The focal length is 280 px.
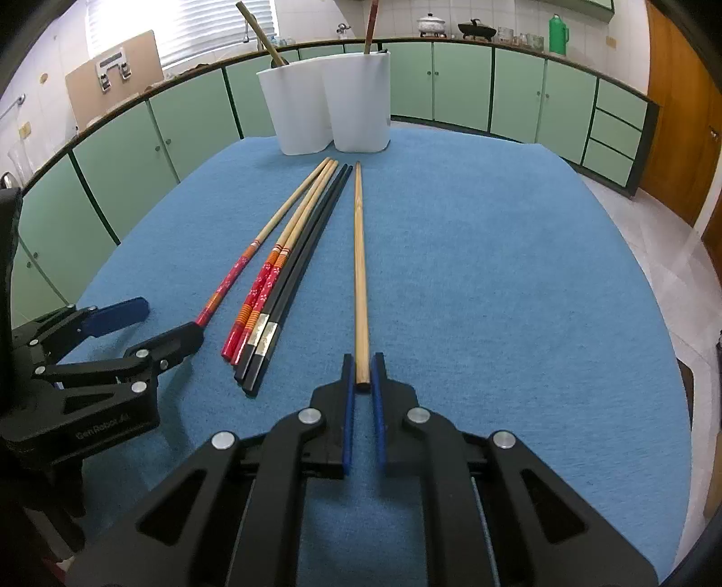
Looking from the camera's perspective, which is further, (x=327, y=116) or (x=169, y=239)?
(x=327, y=116)

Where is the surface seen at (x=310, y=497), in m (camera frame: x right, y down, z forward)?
(-0.022, 0.084, 0.092)

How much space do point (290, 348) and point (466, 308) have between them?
9.8cm

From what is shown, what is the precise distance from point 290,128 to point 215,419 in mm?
313

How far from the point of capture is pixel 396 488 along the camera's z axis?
0.092m

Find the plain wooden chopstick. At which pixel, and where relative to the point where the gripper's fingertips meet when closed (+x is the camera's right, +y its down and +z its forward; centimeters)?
[359, 270], offset (-0.3, -5.2, 3.6)

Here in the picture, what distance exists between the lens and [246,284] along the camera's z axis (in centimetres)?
17.4

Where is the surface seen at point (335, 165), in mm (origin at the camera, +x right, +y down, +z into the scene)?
(-28, -140, 272)

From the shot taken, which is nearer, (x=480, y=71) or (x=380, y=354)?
(x=380, y=354)

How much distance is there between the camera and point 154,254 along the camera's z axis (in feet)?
0.714

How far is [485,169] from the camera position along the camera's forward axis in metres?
0.255

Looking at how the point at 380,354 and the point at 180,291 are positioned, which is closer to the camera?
the point at 380,354

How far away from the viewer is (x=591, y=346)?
0.387 feet

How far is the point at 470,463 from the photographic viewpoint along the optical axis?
6.2cm

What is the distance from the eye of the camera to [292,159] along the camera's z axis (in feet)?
1.012

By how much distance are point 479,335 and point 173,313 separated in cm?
19.8

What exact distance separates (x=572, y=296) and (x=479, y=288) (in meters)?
0.068

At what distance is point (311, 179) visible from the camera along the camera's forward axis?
0.838ft
